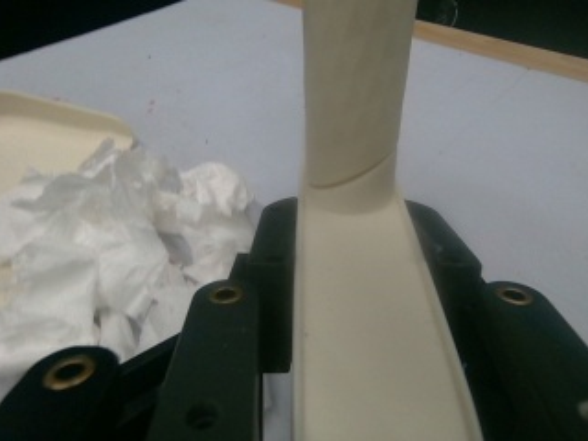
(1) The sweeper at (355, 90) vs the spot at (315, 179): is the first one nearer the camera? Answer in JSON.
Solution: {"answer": true}
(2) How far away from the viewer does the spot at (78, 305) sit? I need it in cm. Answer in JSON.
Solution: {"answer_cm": 15.6}
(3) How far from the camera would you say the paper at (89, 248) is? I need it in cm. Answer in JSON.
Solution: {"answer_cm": 17.2}
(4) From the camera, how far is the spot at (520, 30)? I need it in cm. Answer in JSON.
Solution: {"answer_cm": 149.3}
